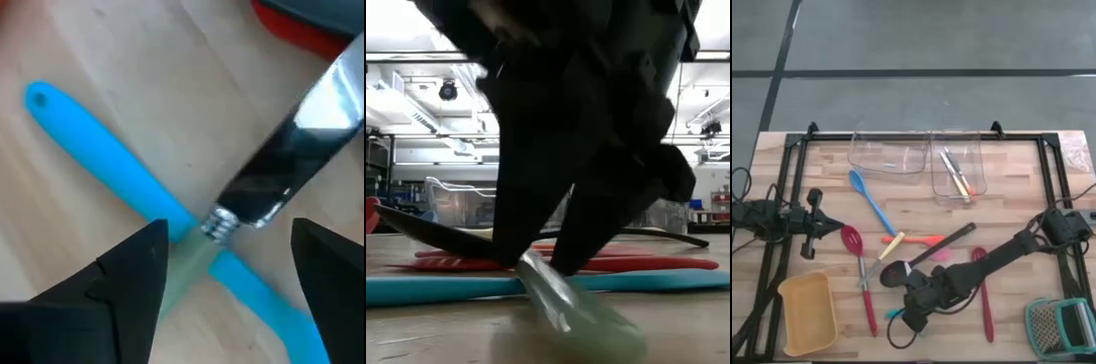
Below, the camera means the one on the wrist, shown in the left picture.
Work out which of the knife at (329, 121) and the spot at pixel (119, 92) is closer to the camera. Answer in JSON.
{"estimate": "knife at (329, 121)"}

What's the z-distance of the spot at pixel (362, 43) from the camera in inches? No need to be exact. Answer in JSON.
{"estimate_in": 3}

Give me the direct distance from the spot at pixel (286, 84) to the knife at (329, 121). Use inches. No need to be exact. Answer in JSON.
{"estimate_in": 1}

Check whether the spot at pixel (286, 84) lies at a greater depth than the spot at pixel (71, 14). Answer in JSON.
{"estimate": false}

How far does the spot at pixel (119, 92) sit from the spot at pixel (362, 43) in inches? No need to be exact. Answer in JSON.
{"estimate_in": 3}

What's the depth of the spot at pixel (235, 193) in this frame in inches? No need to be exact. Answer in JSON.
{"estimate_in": 4}

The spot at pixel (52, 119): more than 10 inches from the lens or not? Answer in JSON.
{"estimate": false}

